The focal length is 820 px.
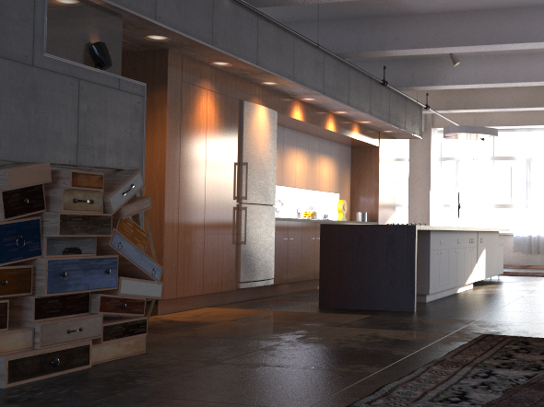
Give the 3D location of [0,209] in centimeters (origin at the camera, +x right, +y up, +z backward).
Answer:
(-152, -3, -487)

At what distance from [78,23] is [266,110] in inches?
159

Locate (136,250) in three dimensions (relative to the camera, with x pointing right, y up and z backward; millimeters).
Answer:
(-940, -335, -5940)

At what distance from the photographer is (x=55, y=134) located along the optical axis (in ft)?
20.7

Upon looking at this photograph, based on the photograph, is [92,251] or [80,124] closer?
[92,251]

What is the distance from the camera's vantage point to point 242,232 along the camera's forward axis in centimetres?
994

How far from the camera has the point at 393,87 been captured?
13.7 metres

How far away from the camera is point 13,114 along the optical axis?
5.91 metres

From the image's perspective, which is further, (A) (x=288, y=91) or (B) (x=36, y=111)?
(A) (x=288, y=91)

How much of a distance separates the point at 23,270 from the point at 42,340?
0.43 meters

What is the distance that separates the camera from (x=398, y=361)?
5.52 meters

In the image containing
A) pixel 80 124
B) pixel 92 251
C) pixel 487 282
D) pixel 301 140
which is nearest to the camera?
pixel 92 251

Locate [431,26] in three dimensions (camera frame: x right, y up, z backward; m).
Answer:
(2.22, 2.50, -11.29)

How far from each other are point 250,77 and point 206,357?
4.97 metres

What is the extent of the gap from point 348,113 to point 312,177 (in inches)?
51.9

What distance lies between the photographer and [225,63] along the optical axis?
30.0ft

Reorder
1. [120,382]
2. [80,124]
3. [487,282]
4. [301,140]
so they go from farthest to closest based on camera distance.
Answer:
[487,282], [301,140], [80,124], [120,382]

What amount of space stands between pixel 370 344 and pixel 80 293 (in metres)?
2.22

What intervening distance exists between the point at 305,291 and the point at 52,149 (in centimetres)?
613

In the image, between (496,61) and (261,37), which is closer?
(261,37)

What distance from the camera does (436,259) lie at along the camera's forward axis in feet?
33.7

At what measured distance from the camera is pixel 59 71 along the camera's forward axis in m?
6.33

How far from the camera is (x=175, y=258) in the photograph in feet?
28.5
